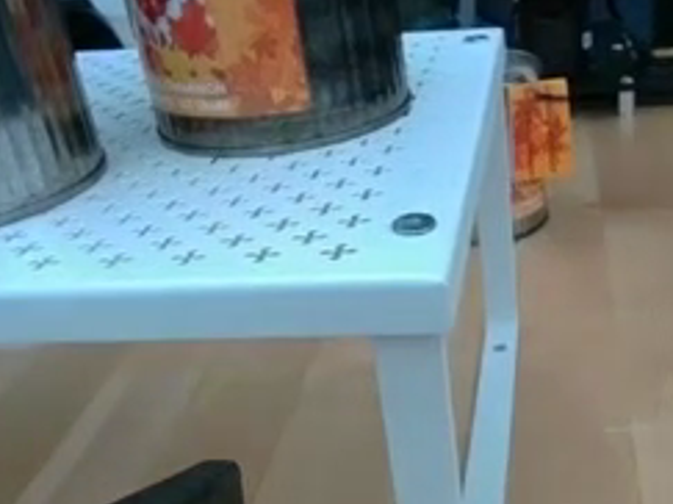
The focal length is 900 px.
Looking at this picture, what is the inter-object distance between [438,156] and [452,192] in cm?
2.8

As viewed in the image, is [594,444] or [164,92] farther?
[594,444]

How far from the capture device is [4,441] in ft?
1.29

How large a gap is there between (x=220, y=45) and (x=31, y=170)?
0.182ft

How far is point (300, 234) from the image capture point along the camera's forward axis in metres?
0.20

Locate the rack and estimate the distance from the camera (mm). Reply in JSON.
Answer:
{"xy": [414, 228], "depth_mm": 194}

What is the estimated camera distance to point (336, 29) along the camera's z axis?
24.2 cm

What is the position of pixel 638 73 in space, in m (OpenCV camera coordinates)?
(0.237, -0.140, 0.690)

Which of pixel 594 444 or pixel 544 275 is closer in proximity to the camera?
pixel 594 444

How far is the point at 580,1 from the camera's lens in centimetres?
65.7

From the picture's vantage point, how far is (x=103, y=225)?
221 millimetres

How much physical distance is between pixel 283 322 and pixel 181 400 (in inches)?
9.07

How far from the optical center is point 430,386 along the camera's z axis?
0.19m

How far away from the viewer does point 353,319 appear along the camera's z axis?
18.1 cm

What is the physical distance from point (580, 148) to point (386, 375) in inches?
18.68

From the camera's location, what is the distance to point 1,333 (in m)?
0.20

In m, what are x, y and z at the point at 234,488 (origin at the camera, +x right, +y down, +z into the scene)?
(-0.012, 0.028, 0.106)
